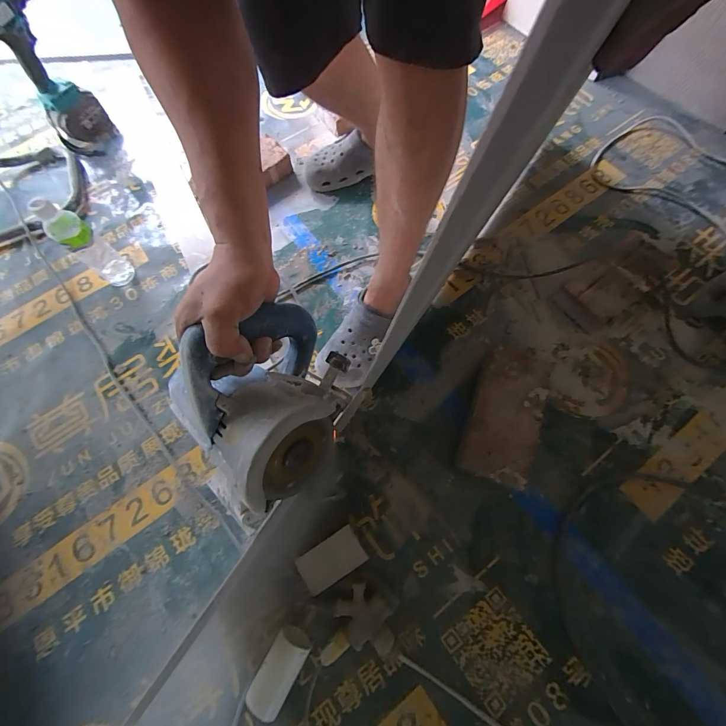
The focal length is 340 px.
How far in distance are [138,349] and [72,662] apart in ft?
1.664

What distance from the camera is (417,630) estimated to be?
503 millimetres

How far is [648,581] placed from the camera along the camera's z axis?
518 millimetres

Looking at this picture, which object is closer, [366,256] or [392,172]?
[392,172]

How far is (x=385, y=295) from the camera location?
573mm

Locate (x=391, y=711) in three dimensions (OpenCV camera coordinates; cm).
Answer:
(4.0, 48.7, 47.7)

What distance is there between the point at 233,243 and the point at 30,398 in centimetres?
67.0

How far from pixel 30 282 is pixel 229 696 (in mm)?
892

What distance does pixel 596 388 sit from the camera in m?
0.623

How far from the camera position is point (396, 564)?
21.11 inches

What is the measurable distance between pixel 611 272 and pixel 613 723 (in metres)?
0.702

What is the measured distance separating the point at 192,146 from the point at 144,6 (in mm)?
90

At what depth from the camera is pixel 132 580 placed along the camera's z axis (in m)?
0.542

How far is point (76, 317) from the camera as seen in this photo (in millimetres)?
716

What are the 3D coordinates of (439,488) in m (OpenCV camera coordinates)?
(0.128, 0.211, 0.573)

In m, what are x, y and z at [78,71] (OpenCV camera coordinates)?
(-0.841, -0.860, 1.007)

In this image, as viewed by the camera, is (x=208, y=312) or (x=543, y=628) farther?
(x=543, y=628)

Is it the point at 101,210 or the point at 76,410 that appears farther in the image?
the point at 101,210

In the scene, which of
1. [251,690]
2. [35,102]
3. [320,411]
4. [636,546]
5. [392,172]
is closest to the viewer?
[320,411]

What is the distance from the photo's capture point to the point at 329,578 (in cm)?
52.3

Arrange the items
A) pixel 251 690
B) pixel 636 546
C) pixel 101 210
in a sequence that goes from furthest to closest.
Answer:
pixel 101 210
pixel 636 546
pixel 251 690

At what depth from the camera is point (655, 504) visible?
0.547m

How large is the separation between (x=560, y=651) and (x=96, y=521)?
752 millimetres
